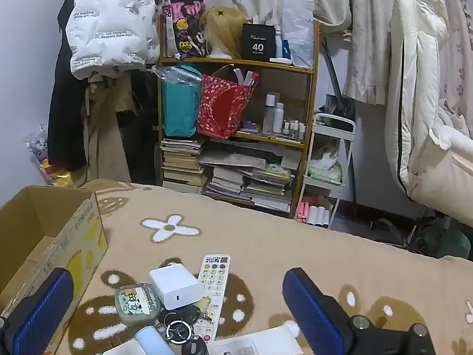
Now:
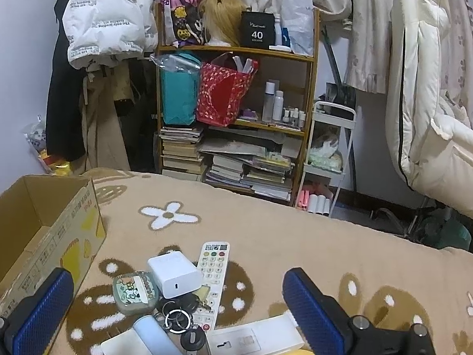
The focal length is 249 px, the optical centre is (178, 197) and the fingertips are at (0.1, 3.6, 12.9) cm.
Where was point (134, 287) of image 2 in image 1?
[136, 298]
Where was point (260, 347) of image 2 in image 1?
out of view
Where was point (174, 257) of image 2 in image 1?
[175, 269]
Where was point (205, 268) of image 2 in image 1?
[206, 281]
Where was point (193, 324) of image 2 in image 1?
[194, 334]
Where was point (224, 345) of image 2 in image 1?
out of view
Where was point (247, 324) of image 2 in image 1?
[247, 335]
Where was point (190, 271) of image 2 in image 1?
[191, 283]
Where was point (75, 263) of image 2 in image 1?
[78, 273]
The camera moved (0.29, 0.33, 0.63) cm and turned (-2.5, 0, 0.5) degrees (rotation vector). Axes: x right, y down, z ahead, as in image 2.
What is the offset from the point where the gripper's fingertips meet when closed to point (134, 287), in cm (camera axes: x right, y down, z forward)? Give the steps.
Same point in image 1: (136, 298)
Lens distortion: small
Without the rotation = (136, 298) rotated by (2.5, 0, -0.5) degrees = (138, 286)
Shift in x = 138 - 134 = 4 px, too small to triangulate
Depth ~ 29.4 cm
Right of the camera ~ -5.6 cm
Down from the camera ~ 11.3 cm
From the fingertips = (right, down, depth) - fingertips = (-5.6, 11.3, 29.4) - (0.1, 3.6, 12.9) = (-5.7, 7.7, 16.5) cm
Between the fingers? no
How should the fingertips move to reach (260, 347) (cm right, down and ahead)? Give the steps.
Same point in image 1: out of view, so can't triangulate
Depth ~ 22.2 cm
Right of the camera ~ 8.8 cm
Down from the camera ~ 16.2 cm
From the fingertips = (right, down, depth) - fingertips = (8.8, 16.2, 22.2) - (0.1, 3.6, 12.9) = (8.7, 12.6, 9.3) cm
Between the fingers? no
